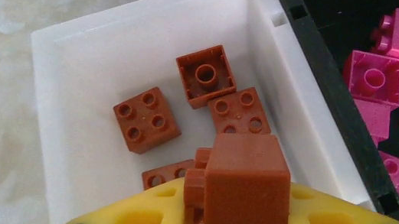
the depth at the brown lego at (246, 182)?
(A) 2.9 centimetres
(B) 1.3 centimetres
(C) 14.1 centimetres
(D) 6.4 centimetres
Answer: (D)
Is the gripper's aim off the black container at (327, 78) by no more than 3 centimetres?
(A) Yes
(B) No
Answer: (B)
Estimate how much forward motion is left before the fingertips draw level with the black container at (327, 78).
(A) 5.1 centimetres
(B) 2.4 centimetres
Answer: (A)
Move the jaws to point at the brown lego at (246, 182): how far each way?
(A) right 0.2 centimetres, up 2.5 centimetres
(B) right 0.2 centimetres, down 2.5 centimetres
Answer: (A)
